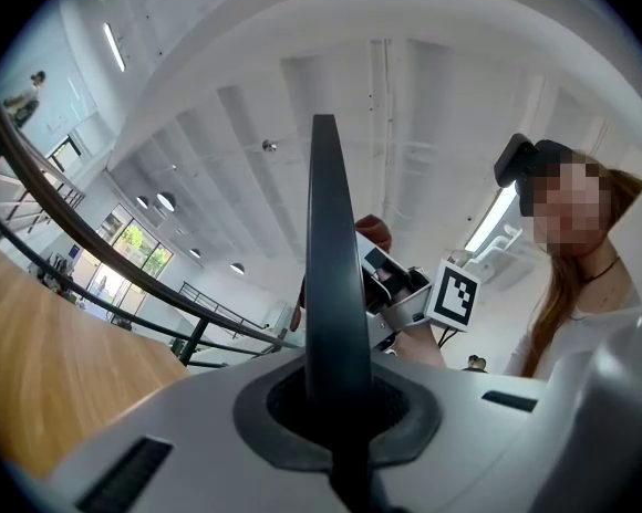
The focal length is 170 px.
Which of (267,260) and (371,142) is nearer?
(371,142)

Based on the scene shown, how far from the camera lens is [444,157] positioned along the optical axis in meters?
1.767

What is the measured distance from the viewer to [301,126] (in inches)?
93.04

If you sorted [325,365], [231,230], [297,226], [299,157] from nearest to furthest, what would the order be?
1. [325,365]
2. [299,157]
3. [297,226]
4. [231,230]

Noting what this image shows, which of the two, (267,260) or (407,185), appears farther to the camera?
(267,260)

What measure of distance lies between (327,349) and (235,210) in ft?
18.999

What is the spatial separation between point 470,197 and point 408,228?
126.1cm

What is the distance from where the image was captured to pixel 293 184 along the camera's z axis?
3.494 metres

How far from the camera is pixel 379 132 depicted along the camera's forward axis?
1.891m

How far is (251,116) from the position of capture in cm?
248.3

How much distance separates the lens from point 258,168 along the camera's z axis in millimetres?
3470

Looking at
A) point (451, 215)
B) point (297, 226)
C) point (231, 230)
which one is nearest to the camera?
point (451, 215)

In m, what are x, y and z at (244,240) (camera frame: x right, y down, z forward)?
(-2.940, -0.627, 6.136)

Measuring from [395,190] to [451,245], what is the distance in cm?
159.1

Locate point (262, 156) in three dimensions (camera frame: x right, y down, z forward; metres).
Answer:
(-1.234, -2.113, 3.179)

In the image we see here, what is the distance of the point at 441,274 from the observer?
0.152m

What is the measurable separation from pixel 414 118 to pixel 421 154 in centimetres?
49.8

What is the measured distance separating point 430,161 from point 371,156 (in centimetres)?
85.0

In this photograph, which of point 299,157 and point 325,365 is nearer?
point 325,365

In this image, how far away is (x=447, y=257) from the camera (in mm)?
2987

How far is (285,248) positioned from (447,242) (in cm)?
483.7

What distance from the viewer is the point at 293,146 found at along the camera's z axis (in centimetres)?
273.6

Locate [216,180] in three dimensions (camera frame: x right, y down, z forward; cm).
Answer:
(-297.0, -216.3, 416.1)
